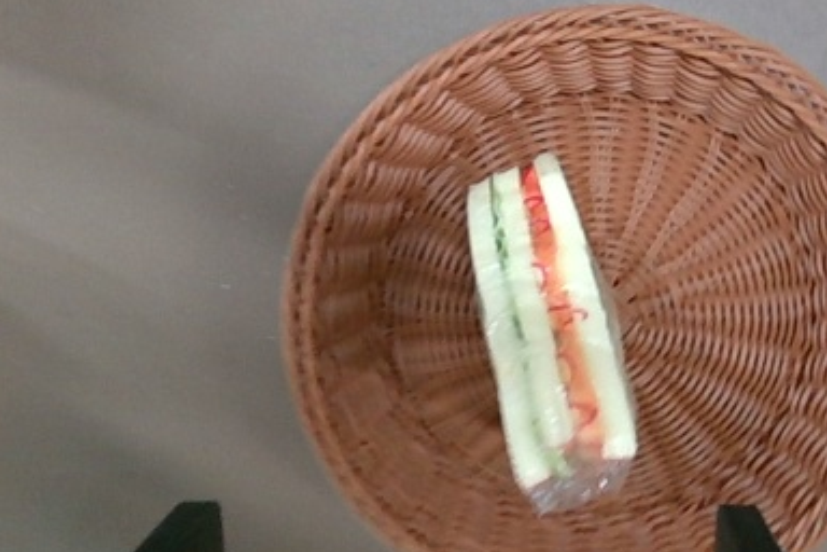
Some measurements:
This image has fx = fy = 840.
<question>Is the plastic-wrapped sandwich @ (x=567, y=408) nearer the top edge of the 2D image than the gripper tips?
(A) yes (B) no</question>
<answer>(A) yes</answer>
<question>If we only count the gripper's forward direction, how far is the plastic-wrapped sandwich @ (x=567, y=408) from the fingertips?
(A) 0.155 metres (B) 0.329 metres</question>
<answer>(A) 0.155 metres</answer>
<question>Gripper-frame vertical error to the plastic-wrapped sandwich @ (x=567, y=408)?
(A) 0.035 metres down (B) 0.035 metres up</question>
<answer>(A) 0.035 metres down</answer>
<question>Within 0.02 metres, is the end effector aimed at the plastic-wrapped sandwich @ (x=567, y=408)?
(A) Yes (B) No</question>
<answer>(B) No</answer>
